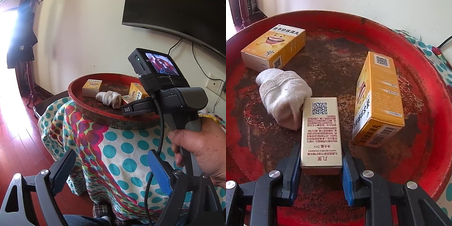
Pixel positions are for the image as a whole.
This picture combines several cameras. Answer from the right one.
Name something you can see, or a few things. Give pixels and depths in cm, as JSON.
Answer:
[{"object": "rolled white sock", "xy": [282, 93], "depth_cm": 11.6}, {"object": "yellow box", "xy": [272, 46], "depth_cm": 15.6}, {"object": "slim gold box", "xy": [321, 134], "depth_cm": 10.8}]

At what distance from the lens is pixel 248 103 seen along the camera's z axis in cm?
14.3

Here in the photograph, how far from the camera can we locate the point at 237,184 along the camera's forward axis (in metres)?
0.061

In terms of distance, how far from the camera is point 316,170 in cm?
10.0

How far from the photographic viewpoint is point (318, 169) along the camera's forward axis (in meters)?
0.098

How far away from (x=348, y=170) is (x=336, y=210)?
5.3 cm

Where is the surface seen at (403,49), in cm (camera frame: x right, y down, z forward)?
(11.6, -10.9, 22.7)

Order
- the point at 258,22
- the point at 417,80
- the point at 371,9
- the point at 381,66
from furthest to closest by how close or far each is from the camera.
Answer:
the point at 371,9, the point at 417,80, the point at 258,22, the point at 381,66

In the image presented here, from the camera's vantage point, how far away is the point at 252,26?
17.4cm

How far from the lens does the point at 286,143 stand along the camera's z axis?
131 mm

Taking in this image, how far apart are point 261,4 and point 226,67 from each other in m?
1.847

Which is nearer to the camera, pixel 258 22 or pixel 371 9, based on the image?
pixel 258 22

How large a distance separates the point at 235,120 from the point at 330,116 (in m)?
0.102

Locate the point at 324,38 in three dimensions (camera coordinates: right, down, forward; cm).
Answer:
(-2.2, -12.9, 23.6)

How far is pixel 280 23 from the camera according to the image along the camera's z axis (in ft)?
0.685

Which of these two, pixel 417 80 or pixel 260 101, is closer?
pixel 260 101

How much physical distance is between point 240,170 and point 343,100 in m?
0.132

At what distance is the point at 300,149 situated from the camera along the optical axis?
103 millimetres
